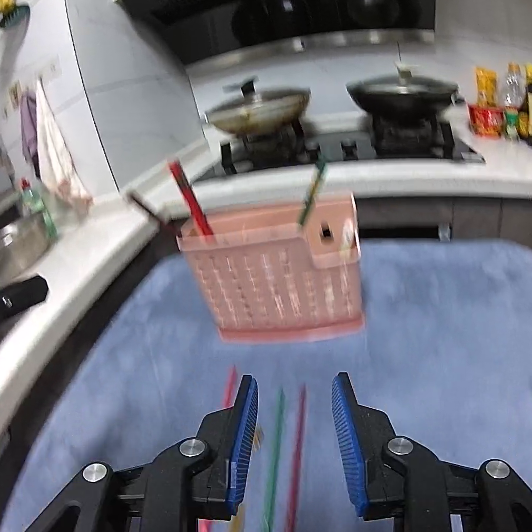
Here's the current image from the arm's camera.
(1) When adding a border on one side to centre the blue cloth at (469, 349), which side gets the border, right or left?
Solution: Right
(2) To bring the blue cloth at (469, 349) to the middle of the view, should the image content be dragged left or right?
Solution: Left
